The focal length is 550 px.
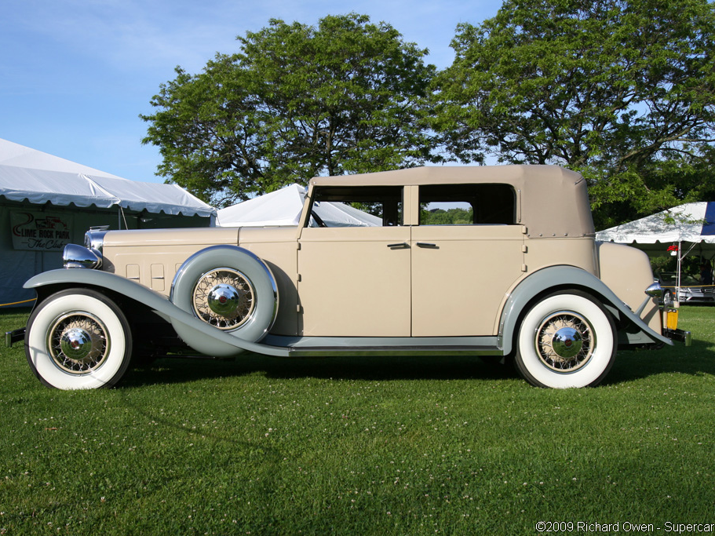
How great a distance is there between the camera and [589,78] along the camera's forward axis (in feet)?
64.4

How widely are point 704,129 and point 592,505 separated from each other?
21904mm

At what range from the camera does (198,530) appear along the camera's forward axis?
2.40 metres

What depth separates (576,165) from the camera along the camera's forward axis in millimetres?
20443

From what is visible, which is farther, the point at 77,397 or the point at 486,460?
the point at 77,397

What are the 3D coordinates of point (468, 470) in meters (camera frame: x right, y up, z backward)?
(0.61, -1.11, -3.05)

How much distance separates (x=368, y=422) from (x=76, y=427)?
1.98 m

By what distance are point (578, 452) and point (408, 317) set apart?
1965mm

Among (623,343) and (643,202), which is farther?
(643,202)

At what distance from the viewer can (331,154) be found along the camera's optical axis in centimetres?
2413

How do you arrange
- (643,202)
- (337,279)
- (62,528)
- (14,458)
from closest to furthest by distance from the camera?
(62,528) < (14,458) < (337,279) < (643,202)

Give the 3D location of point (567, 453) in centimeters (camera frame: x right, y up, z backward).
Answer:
(125, -110, -333)

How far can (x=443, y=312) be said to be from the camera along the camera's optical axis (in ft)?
16.5

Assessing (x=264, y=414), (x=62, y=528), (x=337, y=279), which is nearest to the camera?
(x=62, y=528)

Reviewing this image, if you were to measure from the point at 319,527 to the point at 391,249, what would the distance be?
2.89m

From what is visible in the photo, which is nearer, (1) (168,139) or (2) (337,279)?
(2) (337,279)

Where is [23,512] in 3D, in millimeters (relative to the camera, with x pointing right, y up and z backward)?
(-1540, -1128, -2495)

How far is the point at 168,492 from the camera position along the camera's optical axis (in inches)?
108

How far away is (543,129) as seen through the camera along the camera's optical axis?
2115 cm

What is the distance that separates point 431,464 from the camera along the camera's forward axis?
122 inches

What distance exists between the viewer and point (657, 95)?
64.7ft

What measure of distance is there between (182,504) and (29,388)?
9.79 ft

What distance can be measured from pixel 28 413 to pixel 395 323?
9.83ft
